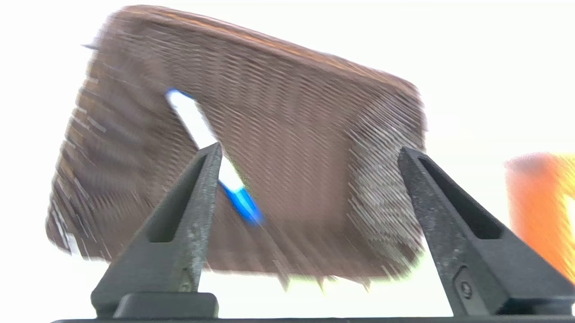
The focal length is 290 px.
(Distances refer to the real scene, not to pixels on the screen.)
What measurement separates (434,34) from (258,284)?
469 millimetres

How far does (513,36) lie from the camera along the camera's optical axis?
1.719 feet

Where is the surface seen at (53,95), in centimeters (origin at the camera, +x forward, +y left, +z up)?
(31.0, 25.3, 7.4)

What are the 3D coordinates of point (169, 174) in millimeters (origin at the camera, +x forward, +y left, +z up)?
(308, 125, -12)

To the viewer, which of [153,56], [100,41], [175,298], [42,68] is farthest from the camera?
[42,68]

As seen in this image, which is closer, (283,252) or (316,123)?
(283,252)

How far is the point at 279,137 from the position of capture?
1.158 feet

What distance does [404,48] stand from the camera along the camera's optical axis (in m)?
0.451

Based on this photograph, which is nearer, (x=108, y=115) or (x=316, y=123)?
(x=108, y=115)

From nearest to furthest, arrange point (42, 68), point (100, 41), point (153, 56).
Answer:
point (100, 41), point (153, 56), point (42, 68)

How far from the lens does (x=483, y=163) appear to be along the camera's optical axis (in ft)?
1.445

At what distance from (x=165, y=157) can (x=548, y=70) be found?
2.183 ft

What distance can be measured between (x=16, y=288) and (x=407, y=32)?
583 mm

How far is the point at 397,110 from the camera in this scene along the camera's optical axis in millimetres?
325

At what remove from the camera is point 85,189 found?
0.235m

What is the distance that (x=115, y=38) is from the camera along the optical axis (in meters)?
0.253

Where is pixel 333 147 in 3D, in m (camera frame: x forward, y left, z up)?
(0.366, -0.059, 0.020)

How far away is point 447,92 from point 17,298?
1.907 ft

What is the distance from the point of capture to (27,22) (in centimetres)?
31.9

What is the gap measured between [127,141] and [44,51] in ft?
0.504

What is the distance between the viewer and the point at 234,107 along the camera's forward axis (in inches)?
13.61

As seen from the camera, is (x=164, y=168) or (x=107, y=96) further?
(x=164, y=168)

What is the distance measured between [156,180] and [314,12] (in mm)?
322
